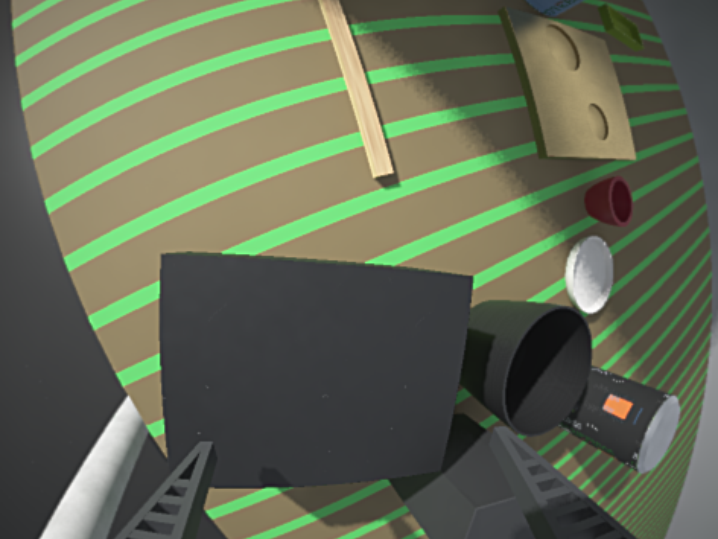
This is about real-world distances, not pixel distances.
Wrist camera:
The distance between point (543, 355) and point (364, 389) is 18.0 centimeters.
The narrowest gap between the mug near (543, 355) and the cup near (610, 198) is 11.9 centimeters.
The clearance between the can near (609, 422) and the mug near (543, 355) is 1.2 centimeters.
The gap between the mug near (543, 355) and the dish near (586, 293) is 6.0 centimeters.
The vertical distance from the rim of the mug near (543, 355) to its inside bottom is 6.4 centimeters.
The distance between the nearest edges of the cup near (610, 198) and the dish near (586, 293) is 1.5 centimeters.
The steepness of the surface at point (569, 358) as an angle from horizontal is 86 deg.
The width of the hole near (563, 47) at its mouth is 5.2 centimeters.
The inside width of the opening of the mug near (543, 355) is 8.5 centimeters.
